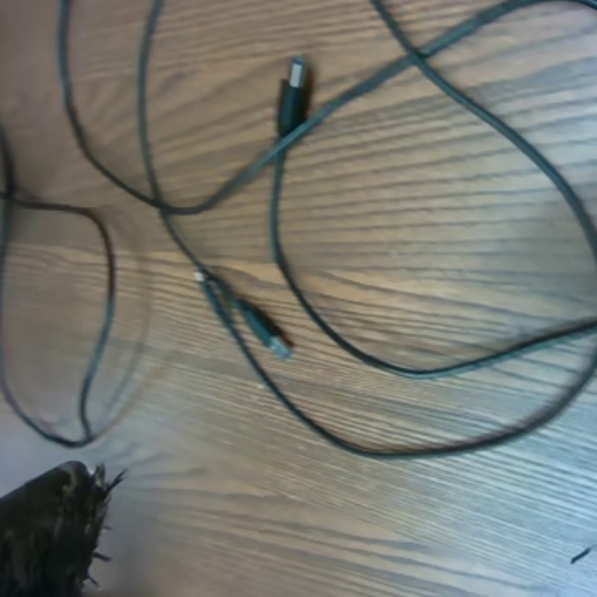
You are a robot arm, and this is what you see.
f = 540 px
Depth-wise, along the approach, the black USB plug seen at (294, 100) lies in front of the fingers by 239 millimeters.
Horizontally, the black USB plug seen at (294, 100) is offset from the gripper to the left.
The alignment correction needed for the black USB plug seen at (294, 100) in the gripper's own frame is 40 millimeters left and 46 millimeters up.
